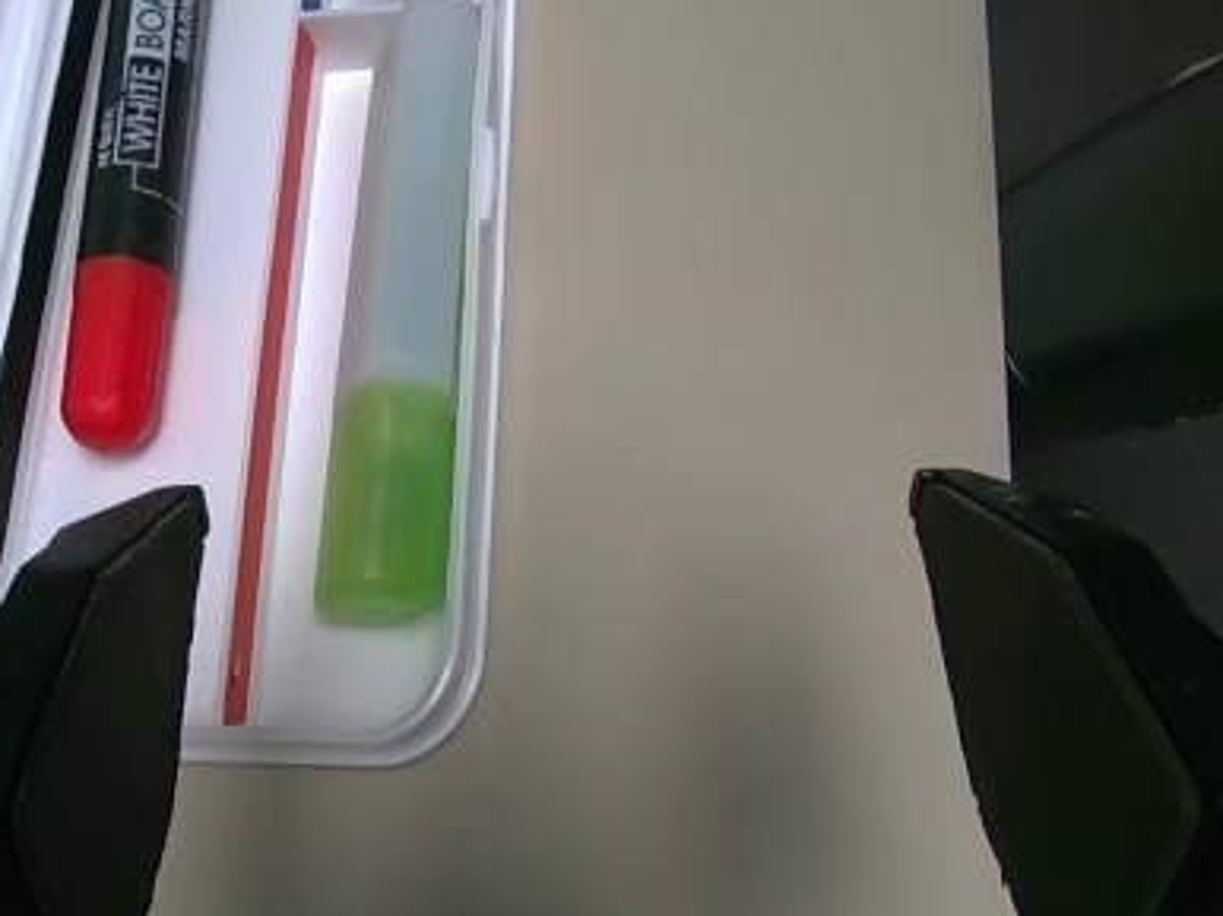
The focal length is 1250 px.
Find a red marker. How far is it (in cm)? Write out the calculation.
Position in the image: (125, 290)
Edge pixels: (96, 151), (184, 161)
Apparent span = √((184 − 96)² + (161 − 151)²) = 89 px
Actual span ≈ 1.6 cm
Depth = focal length × actual span / apparent span = 1250 × 1.6 / 89 = 22.5 cm
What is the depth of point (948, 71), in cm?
22.4
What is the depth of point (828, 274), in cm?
21.4
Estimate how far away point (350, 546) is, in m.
0.195
